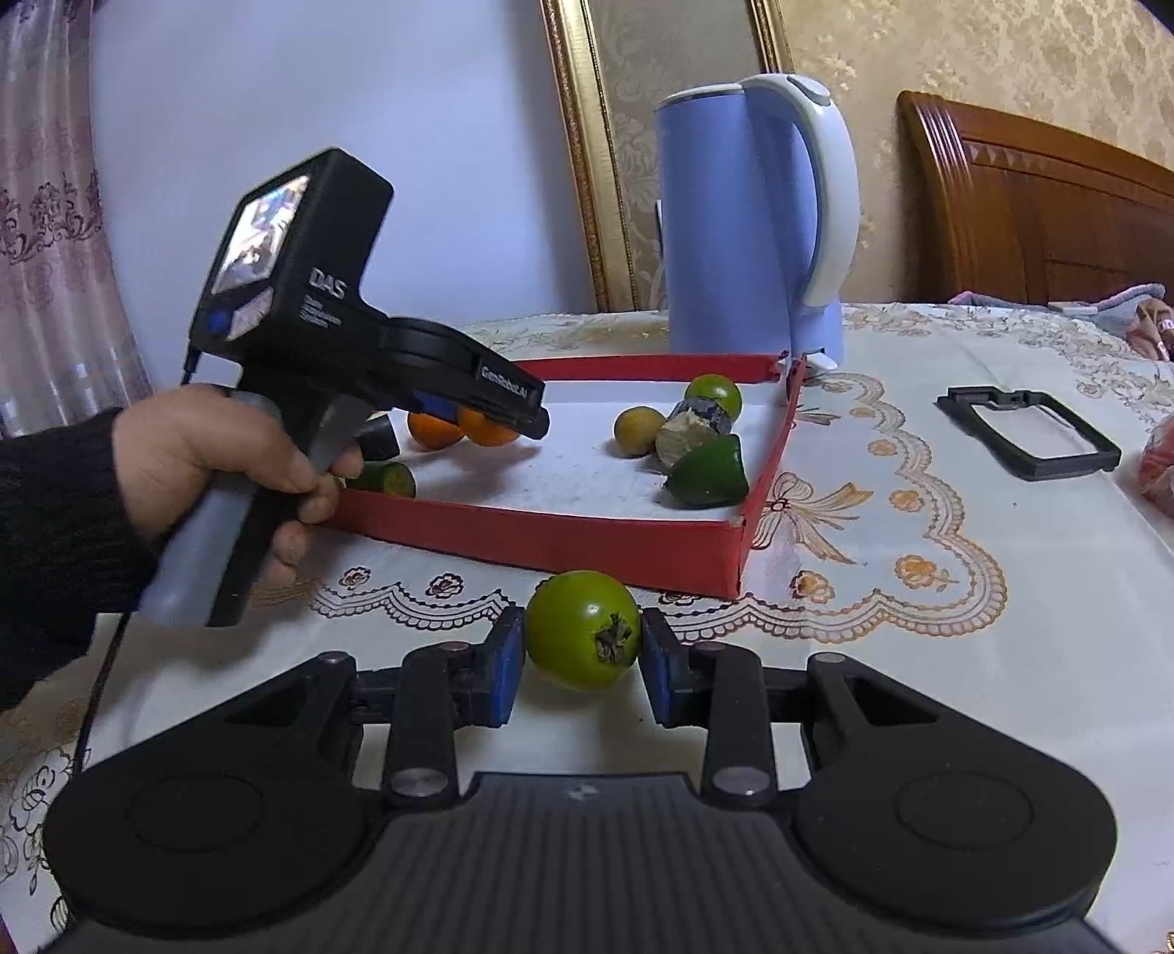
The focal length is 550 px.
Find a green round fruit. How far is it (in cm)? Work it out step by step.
Position in the image: (719, 389)
Edge pixels: (692, 380), (742, 405)
Apparent size = √((742 - 692)² + (405 - 380)²) = 56 px
True size ≈ 3.3 cm
Depth = focal length · true size / apparent size = 550 · 3.3 / 56 = 32.4 cm
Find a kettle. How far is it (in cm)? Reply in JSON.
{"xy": [760, 187], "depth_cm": 33.1}
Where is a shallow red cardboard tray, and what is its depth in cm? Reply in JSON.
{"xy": [695, 555], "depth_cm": 19.5}
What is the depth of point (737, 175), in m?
0.331
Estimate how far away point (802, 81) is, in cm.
26.0
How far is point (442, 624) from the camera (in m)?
0.218
